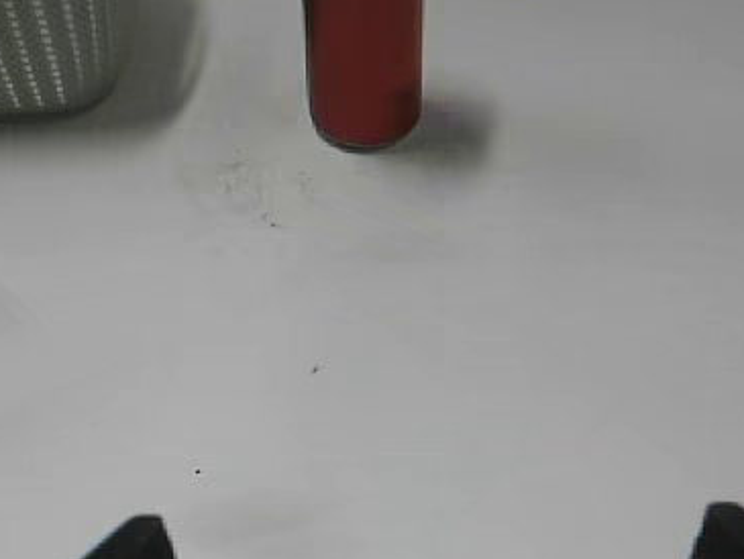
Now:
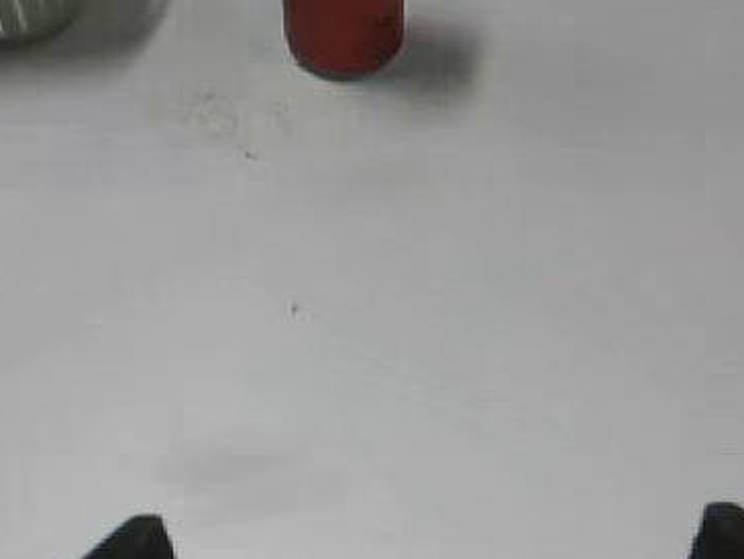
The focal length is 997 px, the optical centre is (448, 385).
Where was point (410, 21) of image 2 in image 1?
[428, 95]
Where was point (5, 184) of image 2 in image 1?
[42, 249]
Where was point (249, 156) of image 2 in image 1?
[273, 222]
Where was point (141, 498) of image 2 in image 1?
out of view
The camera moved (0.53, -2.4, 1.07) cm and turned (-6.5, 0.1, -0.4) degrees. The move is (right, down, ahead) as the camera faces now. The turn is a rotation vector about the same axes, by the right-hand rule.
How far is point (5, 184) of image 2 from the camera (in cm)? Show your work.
Same point in image 1: (42, 249)
Lens distortion: small
Corrected for the turn = (42, 249) rotated by (6.5, -0.1, 0.4) degrees = (32, 128)
Parallax in y = 128 − 184 = -56 px
Pixels from centre = 128 − 385 = -257 px
Depth = (focal length × move down − pixels from centre × move ahead) ÷ parallax = (997 × (-2.4) − (-257) × 1.07) ÷ (-56) = (-2392.8 − (-274.99)) ÷ (-56) = -2117.81 ÷ (-56) = 37.8 cm
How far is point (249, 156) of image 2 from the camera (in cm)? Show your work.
Same point in image 1: (273, 222)
Lens distortion: small
Corrected for the turn = (273, 222) rotated by (6.5, -0.1, 0.4) degrees = (268, 102)
Parallax in y = 102 − 156 = -54 px
Pixels from centre = 102 − 385 = -283 px
Depth = (focal length × move down − pixels from centre × move ahead) ÷ parallax = (997 × (-2.4) − (-283) × 1.07) ÷ (-54) = (-2392.8 − (-302.81)) ÷ (-54) = -2089.99 ÷ (-54) = 38.7 cm
